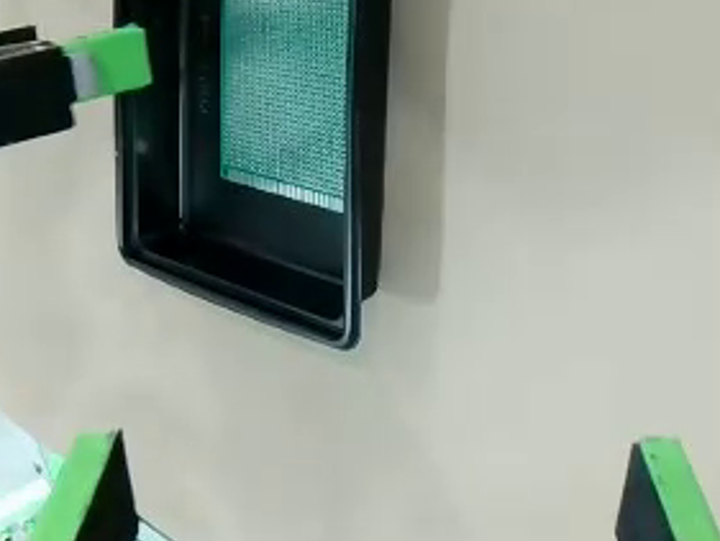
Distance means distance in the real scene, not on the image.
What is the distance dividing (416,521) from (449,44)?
0.194 m

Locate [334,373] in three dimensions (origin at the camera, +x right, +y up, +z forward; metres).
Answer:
(-0.011, -0.043, 0.381)

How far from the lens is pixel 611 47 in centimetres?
26.5

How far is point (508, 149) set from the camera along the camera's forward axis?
298mm

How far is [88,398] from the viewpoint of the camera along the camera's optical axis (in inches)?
20.77

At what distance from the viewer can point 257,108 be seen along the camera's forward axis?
1.215 ft

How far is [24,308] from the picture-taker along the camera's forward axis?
1.829ft

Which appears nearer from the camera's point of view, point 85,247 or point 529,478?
point 529,478

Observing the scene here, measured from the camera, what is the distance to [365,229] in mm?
323

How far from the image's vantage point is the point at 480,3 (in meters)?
0.291

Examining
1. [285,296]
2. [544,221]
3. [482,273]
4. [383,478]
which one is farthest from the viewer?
[383,478]

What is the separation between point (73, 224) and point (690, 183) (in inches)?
13.72

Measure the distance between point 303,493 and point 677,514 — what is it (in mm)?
316

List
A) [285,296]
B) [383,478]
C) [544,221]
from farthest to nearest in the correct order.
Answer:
[383,478]
[285,296]
[544,221]

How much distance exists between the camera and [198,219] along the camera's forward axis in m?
0.409

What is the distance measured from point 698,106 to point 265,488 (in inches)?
10.95

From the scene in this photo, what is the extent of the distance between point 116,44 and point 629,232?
0.186 m

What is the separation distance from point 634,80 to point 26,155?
37.3cm

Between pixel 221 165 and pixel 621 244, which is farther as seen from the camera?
pixel 221 165

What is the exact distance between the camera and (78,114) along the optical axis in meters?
0.461

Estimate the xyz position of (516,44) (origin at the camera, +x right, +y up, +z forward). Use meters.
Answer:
(0.051, 0.072, 0.287)

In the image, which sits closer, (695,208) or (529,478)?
(695,208)

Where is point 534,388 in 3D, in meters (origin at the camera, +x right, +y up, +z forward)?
(0.061, -0.042, 0.316)
